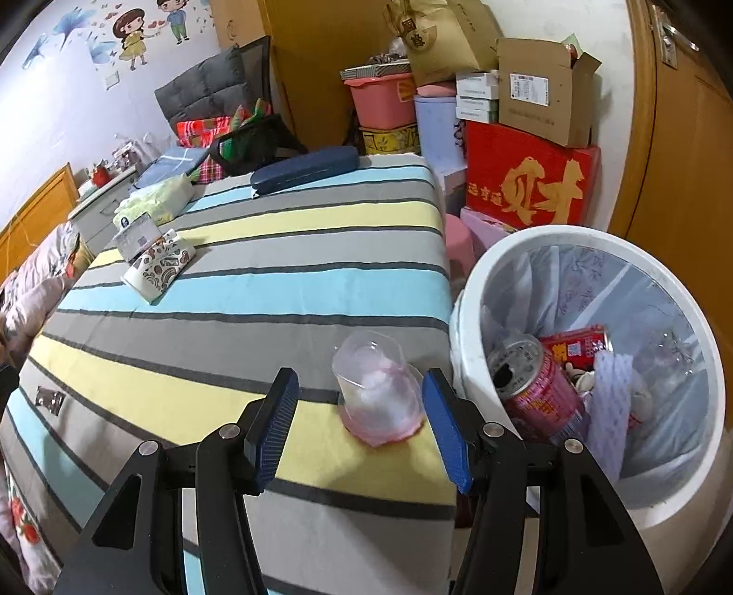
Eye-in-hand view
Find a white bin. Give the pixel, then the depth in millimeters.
<462, 368>, 136mm
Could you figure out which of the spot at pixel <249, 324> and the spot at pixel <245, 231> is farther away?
The spot at pixel <245, 231>.
